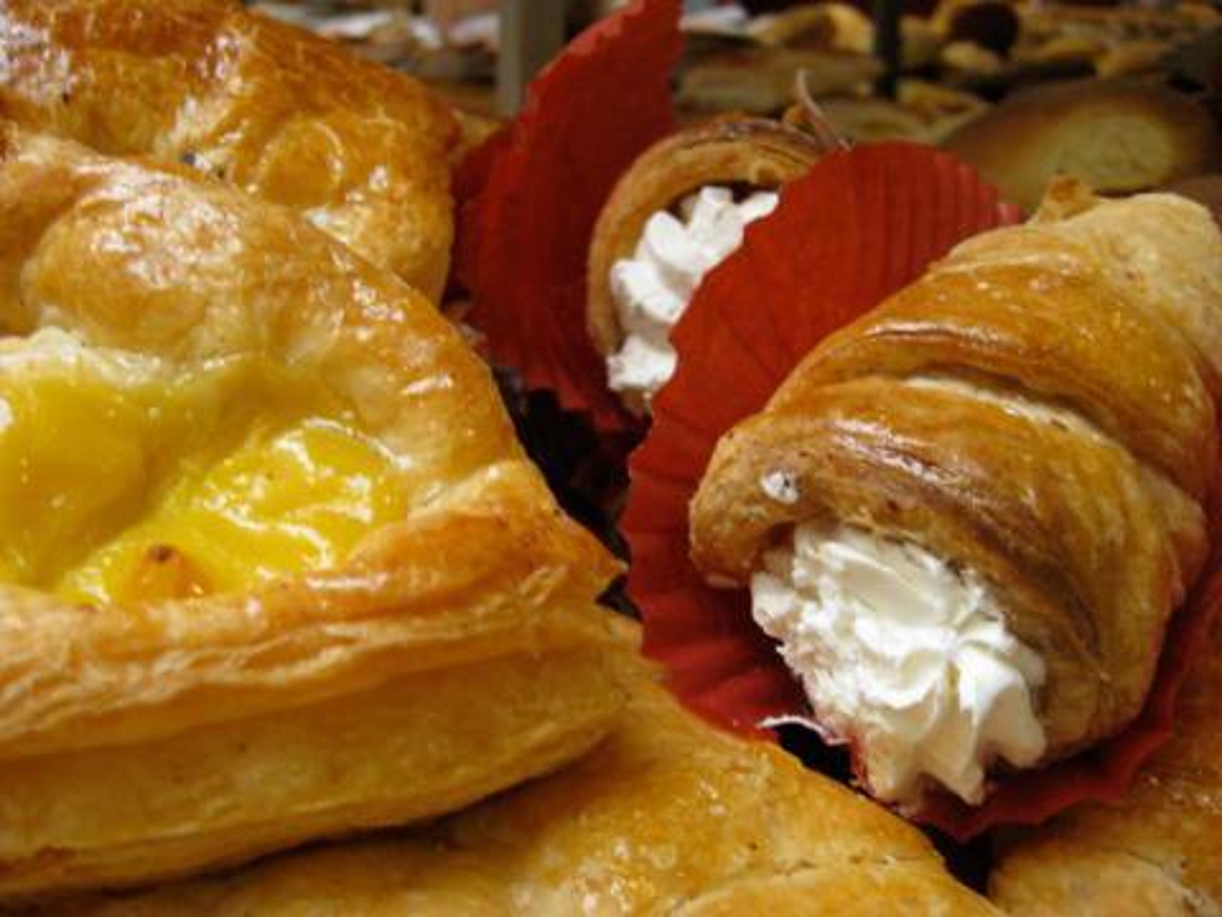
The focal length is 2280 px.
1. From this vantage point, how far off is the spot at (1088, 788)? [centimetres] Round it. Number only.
26
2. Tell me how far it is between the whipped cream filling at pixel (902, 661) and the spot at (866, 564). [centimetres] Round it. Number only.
1
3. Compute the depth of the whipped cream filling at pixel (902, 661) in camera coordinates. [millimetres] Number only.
259
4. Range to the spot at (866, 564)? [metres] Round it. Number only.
0.26
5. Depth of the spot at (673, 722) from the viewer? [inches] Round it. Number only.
11
